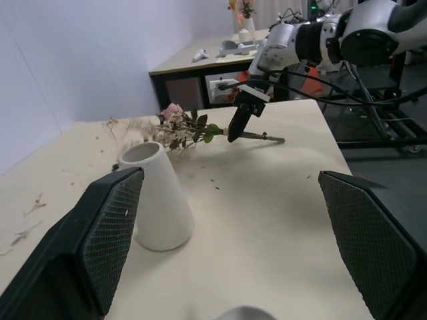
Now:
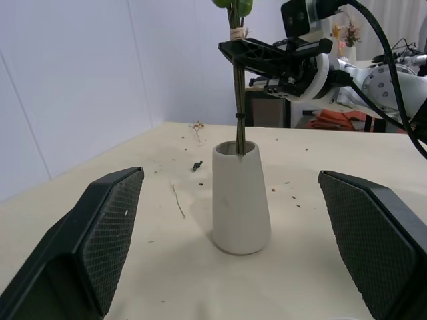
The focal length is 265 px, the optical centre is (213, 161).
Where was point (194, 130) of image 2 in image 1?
[108, 128]
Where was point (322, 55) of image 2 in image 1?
moved
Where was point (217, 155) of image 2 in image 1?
[120, 165]
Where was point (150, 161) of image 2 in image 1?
[64, 172]
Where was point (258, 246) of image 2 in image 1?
[182, 238]
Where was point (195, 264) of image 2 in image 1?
[125, 271]
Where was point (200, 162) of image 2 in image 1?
[118, 163]
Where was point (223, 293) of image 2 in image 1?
[155, 292]
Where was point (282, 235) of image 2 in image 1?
[204, 220]
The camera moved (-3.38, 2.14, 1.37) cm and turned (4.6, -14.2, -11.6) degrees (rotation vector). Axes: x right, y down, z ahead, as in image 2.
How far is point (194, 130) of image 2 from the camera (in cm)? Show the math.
Match in image 1: (108, 128)
Lens distortion: small
Corrected for the turn = (108, 128) rotated by (-4.6, 14.2, 11.6) degrees = (185, 138)
Shift in x = 185 - 194 = -9 px, too small to triangulate
Estimated depth: about 84.8 cm
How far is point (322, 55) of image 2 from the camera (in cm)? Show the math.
Match in image 1: it moved, so can't triangulate
Estimated depth: about 29.0 cm
